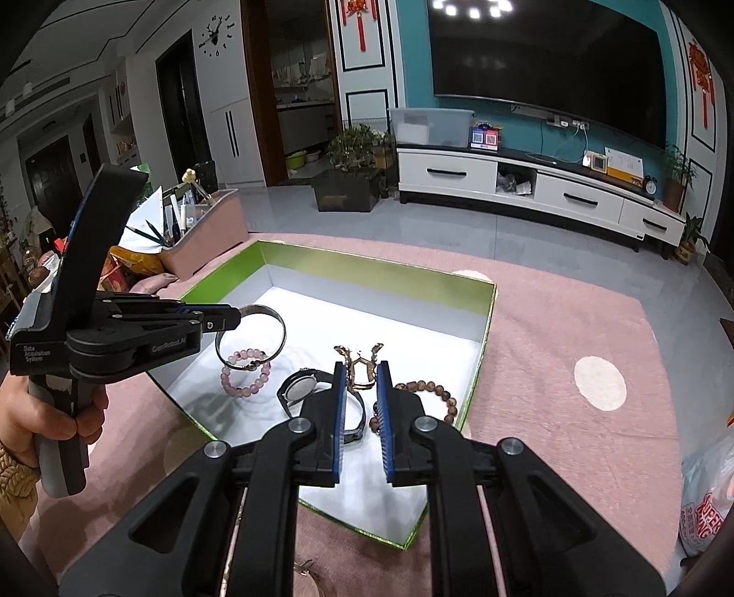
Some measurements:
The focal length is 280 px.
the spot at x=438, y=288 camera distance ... 25 centimeters.
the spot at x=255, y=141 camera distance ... 225 centimeters.
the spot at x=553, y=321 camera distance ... 27 centimeters.
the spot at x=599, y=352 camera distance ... 23 centimeters.
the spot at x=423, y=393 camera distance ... 23 centimeters.
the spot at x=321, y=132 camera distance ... 319 centimeters.
